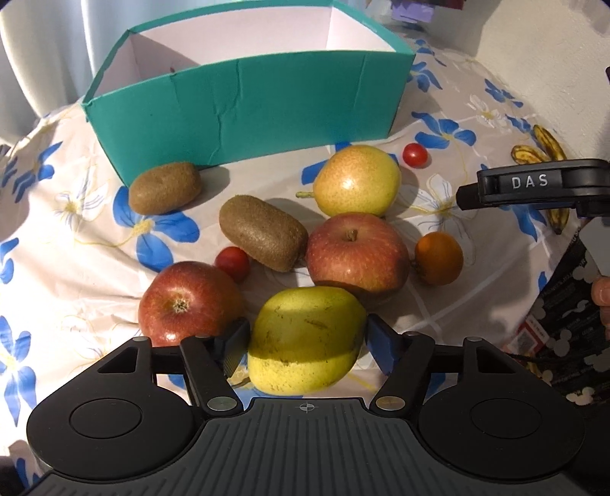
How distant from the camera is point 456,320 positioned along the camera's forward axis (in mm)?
202

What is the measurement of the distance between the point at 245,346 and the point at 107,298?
0.14m

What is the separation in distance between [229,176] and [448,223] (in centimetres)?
20.8

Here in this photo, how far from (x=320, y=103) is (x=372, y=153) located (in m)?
0.07

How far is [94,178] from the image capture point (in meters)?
0.24

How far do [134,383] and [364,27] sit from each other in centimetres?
36.8

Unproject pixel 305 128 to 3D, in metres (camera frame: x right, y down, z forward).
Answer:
(0.000, -0.113, 0.245)

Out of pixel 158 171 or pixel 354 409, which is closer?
pixel 354 409

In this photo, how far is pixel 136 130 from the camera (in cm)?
18.2

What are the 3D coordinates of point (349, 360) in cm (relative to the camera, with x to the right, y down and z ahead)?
(2.1, 5.2, 12.8)

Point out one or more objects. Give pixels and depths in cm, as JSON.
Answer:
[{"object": "yellow pear", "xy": [305, 340], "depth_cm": 12.1}, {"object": "green box", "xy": [244, 111], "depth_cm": 20.7}]

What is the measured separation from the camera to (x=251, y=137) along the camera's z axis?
235 mm

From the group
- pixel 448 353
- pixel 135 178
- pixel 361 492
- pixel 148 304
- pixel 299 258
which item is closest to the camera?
pixel 361 492

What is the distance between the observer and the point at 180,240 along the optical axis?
216 millimetres

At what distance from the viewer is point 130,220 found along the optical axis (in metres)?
0.22

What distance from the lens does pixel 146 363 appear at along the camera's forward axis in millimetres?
74

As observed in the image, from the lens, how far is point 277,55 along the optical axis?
17.0 centimetres

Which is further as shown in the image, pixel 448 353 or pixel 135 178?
pixel 135 178
